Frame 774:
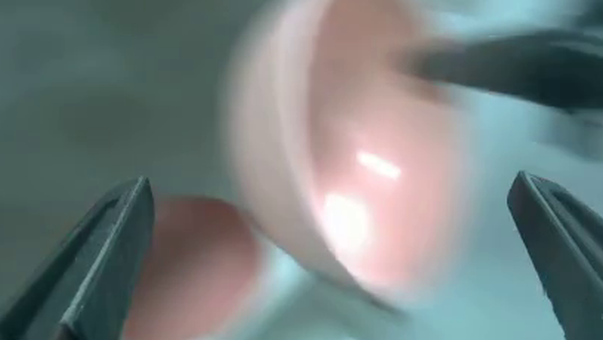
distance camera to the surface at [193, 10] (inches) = 23
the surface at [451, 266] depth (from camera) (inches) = 22
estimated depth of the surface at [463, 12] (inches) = 16
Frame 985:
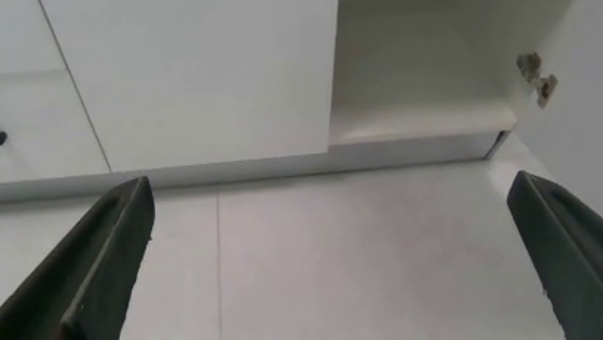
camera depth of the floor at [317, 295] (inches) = 32
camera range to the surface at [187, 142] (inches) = 33
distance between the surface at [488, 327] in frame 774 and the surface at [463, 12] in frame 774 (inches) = 14
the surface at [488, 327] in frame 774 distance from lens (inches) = 22
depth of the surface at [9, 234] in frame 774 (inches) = 17
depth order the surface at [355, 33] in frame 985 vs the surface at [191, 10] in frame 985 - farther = surface at [355, 33] in frame 985
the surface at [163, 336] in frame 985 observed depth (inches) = 30
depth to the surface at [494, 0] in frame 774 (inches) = 15
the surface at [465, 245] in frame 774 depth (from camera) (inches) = 21
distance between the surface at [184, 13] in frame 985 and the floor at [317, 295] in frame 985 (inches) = 19
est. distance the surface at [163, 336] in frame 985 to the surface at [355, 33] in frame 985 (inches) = 30
